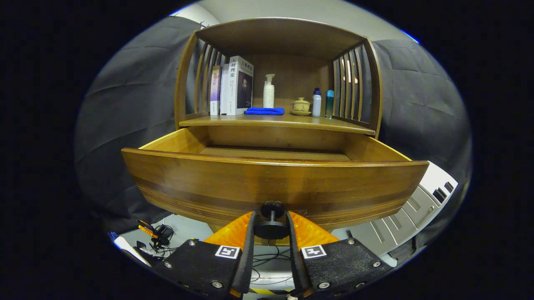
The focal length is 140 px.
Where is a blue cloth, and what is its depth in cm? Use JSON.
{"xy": [255, 111], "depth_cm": 48.0}
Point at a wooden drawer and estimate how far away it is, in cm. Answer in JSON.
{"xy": [210, 170], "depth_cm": 12.1}
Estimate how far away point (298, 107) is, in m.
0.491
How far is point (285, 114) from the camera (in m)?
0.522
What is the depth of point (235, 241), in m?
0.077
